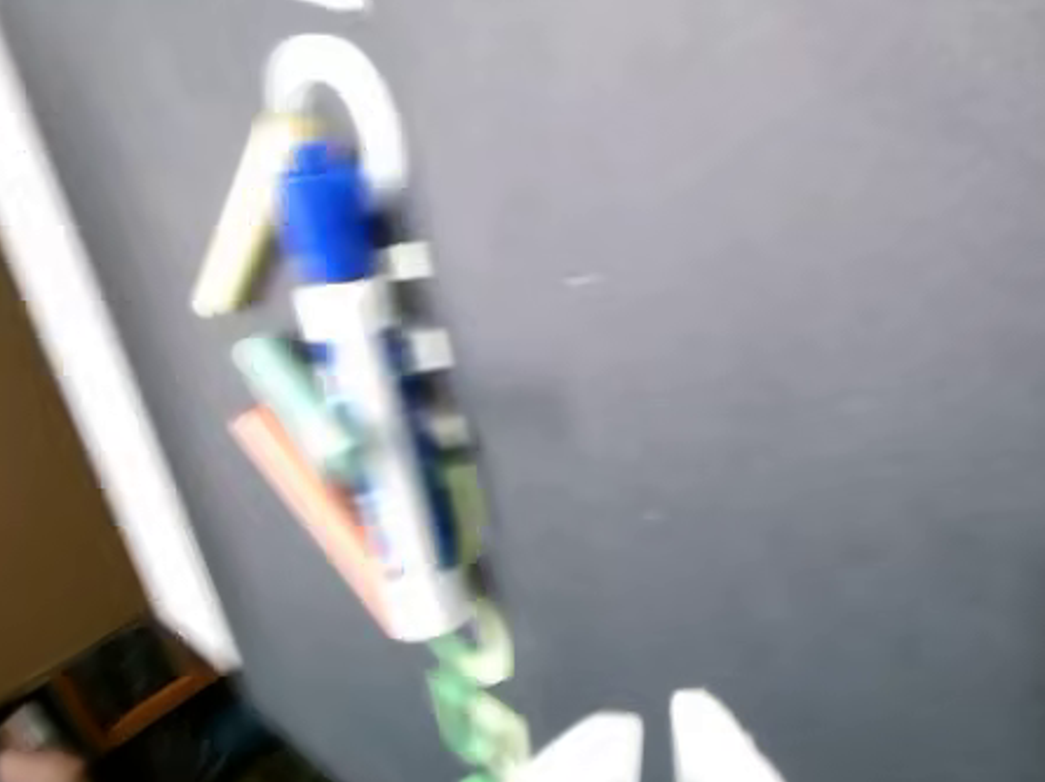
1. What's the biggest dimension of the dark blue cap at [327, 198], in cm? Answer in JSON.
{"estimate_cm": 2.8}
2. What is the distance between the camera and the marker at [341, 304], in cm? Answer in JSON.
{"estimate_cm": 17.0}
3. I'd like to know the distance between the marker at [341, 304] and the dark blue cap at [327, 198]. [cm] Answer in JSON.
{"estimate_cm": 2.2}
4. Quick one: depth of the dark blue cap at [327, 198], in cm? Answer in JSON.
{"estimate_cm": 16.2}
